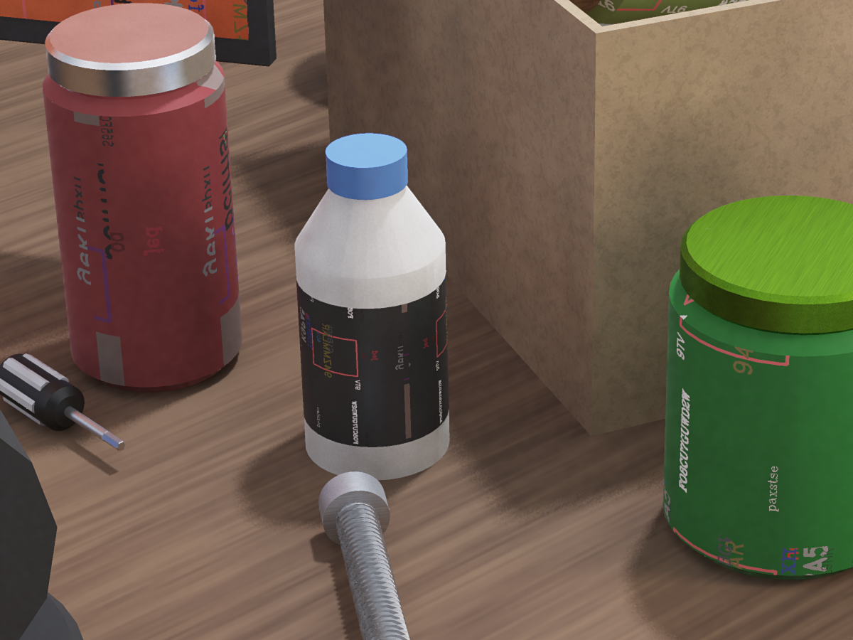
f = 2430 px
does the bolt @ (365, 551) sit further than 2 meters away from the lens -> no
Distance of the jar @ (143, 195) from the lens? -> roughly 0.944 meters
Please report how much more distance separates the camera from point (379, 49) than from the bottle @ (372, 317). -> roughly 0.205 meters
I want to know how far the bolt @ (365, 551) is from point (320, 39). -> roughly 0.522 meters
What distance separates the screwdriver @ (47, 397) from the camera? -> roughly 0.958 meters
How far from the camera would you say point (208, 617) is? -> roughly 0.856 meters
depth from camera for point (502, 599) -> roughly 0.862 meters
